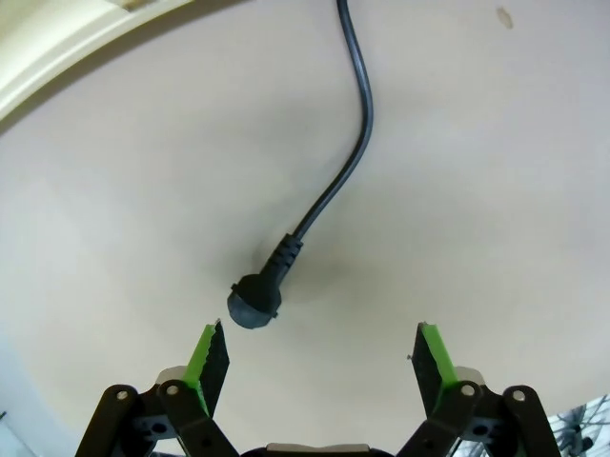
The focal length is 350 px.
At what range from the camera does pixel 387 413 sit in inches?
10.58

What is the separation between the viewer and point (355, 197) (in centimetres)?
21.9

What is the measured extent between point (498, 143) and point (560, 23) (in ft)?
0.362

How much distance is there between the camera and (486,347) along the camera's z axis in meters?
0.238

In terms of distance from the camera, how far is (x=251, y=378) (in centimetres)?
27.5

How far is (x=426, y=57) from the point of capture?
18.5 cm

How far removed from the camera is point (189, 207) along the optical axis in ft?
0.773

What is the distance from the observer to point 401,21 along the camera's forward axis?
0.180m

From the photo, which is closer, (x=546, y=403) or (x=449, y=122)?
(x=449, y=122)

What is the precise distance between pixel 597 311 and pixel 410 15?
0.914ft

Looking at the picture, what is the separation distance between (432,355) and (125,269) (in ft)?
0.810

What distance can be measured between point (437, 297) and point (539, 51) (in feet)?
0.624

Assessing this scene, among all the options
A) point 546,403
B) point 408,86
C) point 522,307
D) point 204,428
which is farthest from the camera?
point 546,403

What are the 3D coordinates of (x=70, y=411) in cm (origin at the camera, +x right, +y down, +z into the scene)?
(-32.6, 24.3, 35.2)

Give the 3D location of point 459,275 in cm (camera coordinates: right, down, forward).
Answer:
(10.8, 2.8, 22.4)

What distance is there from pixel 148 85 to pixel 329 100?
0.129 metres

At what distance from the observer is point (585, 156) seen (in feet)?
0.606

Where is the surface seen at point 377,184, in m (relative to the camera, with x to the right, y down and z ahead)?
(0.046, -0.033, 0.214)

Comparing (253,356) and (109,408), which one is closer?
(109,408)

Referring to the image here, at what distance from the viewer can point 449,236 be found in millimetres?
218

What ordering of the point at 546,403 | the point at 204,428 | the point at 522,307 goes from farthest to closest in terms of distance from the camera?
the point at 546,403 → the point at 522,307 → the point at 204,428

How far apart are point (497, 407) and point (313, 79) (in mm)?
196
